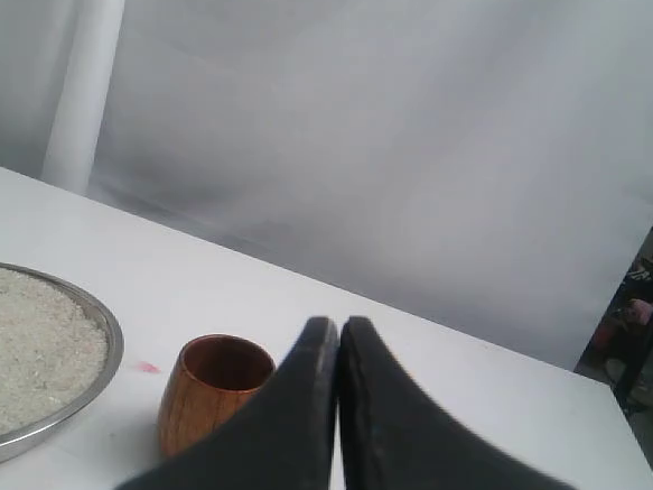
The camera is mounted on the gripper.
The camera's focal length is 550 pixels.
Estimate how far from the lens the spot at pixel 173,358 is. It's roughly 0.497 m from the lens.
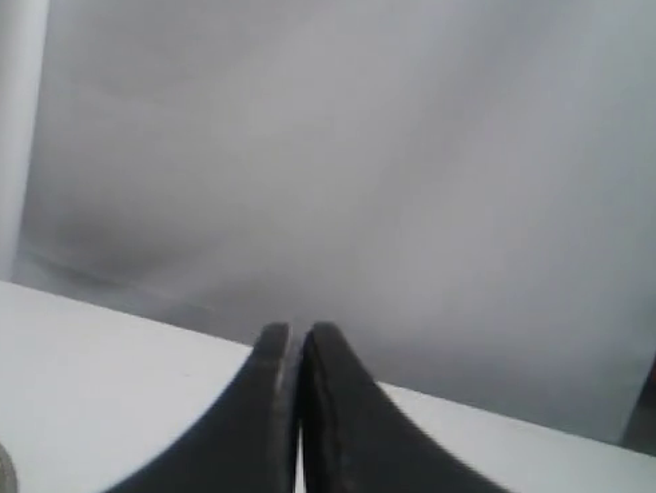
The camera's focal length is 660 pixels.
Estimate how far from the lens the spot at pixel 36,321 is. It's roughly 0.673 m from the lens.
